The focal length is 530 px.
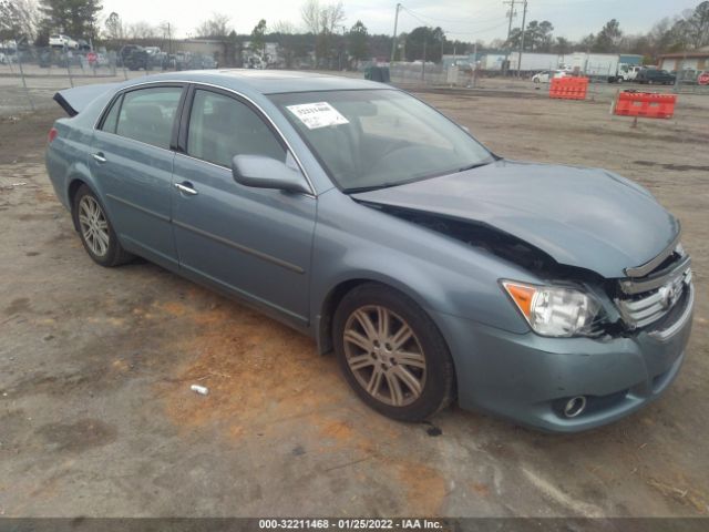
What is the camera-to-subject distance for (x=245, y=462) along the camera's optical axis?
241 centimetres

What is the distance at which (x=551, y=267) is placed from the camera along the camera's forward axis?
231cm

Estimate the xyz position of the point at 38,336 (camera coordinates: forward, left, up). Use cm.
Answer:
(345, 204, -45)

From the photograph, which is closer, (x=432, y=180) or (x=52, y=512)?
(x=52, y=512)

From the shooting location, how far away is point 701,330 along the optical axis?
367cm

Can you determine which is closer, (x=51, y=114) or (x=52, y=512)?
(x=52, y=512)

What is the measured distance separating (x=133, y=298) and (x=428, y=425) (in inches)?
98.0

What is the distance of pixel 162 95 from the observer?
147 inches

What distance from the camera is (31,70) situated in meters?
35.0

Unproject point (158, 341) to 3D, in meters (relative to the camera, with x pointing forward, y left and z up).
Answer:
(3.42, 1.25, -0.48)

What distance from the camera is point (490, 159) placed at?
3.63m

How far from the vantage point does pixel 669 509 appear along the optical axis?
2205 mm

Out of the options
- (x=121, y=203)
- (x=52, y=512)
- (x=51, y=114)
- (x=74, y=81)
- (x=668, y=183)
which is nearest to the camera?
(x=52, y=512)

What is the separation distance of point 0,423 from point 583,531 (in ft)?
8.87

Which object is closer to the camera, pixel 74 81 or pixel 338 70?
pixel 74 81

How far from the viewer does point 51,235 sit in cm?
533

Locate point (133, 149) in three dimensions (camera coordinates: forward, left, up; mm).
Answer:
(3812, 1575, 833)

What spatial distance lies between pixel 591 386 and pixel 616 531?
1.84 ft

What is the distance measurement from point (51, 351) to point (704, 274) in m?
5.10

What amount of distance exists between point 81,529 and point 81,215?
315cm

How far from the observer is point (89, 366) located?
313 cm

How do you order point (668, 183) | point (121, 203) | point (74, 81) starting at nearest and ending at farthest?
point (121, 203)
point (668, 183)
point (74, 81)

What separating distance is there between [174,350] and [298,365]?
0.79 m
